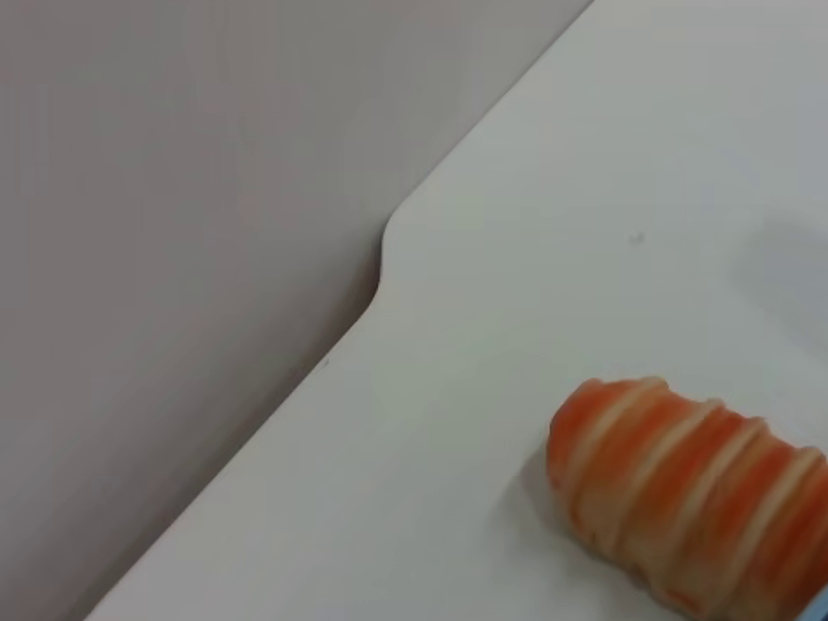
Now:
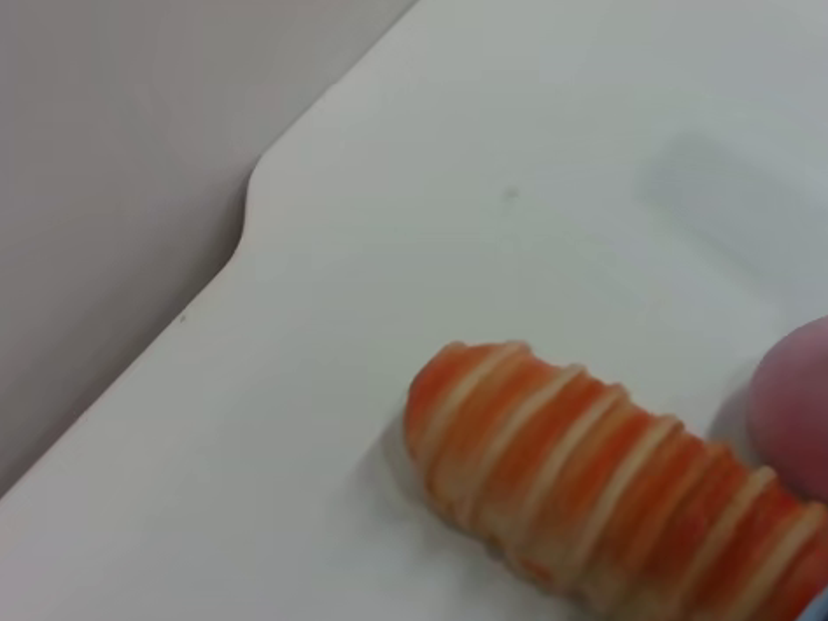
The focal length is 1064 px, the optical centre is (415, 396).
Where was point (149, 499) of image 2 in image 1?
[304, 531]
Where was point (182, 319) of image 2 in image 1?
[327, 363]
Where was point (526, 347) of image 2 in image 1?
[662, 383]
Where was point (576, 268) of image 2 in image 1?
[705, 308]
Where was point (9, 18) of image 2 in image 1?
[187, 90]
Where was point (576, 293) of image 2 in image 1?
[706, 332]
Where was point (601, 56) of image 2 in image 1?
[719, 105]
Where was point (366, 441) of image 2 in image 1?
[506, 476]
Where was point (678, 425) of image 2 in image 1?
[820, 458]
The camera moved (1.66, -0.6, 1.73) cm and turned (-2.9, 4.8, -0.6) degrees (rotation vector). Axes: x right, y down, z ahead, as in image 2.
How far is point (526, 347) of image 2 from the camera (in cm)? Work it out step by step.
Match in image 1: (662, 383)
Lens distortion: small
Corrected for the turn = (662, 383) rotated by (2.9, -4.8, 0.6) degrees = (570, 332)
Parallax in x = 570 − 526 = 44 px
Pixels from centre = 570 − 415 = 155 px
Depth = (focal length × move right − pixels from centre × move ahead) ÷ parallax = (1064 × 1.66 − 155 × 1.73) ÷ 44 = (1766.24 − 268.15) ÷ 44 = 1498.09 ÷ 44 = 34.0 cm
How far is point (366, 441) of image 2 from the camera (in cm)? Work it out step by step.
Match in image 1: (506, 476)
Lens distortion: small
Corrected for the turn = (506, 476) rotated by (2.9, -4.8, 0.6) degrees = (416, 422)
Parallax in x = 416 − 366 = 50 px
Pixels from centre = 416 − 415 = 1 px
Depth = (focal length × move right − pixels from centre × move ahead) ÷ parallax = (1064 × 1.66 − 1 × 1.73) ÷ 50 = (1766.24 − 1.73) ÷ 50 = 1764.51 ÷ 50 = 35.3 cm
